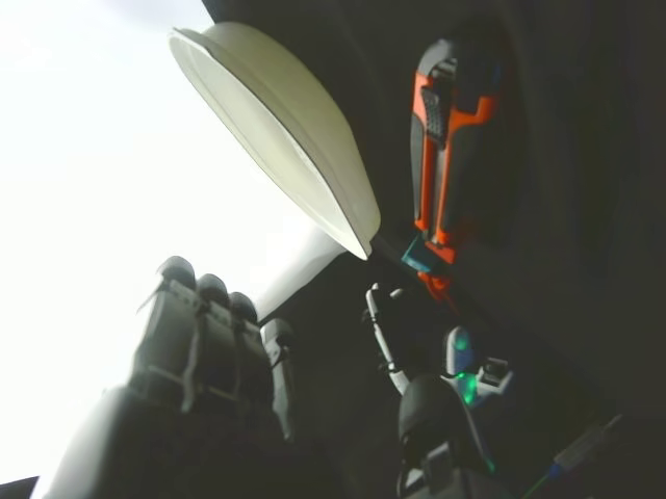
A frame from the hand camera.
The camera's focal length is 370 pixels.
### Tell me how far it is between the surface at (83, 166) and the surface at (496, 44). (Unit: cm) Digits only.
46.4

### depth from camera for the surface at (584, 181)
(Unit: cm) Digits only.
13.3

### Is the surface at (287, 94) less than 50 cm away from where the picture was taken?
Yes.

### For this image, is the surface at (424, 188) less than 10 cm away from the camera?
No.

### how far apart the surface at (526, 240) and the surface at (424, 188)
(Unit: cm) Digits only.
6.2

